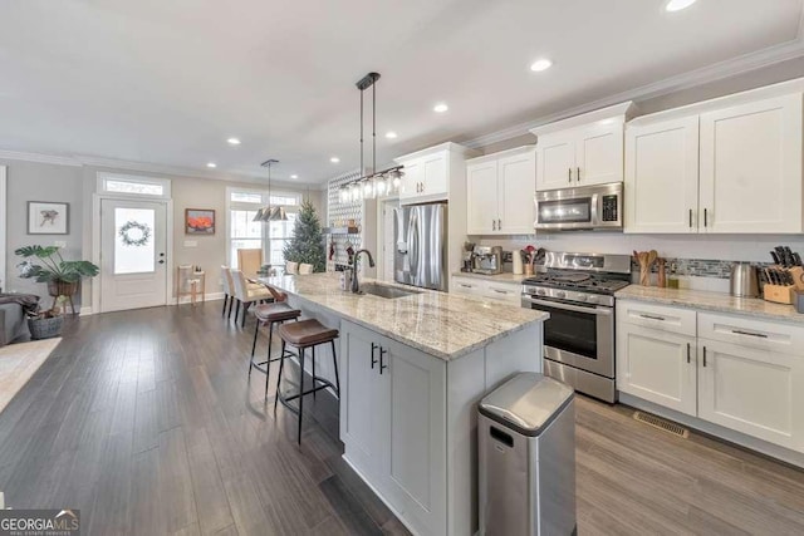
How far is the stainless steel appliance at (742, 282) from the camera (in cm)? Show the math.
Edge pixels: (744, 262), (744, 298)
True size ≈ 26.4 cm
Apparent size = 298 − 262 = 36 px
Focal length ≈ 330 px
Depth = focal length × true size / apparent size = 330 × 26.4 / 36 = 242.0 cm
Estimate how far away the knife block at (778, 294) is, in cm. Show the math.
Edge pixels: (762, 293), (794, 295)
True size ≈ 20.7 cm
Apparent size = √((794 − 762)² + (295 − 293)²) = 32 px
Depth = focal length × true size / apparent size = 330 × 20.7 / 32 = 213.5 cm
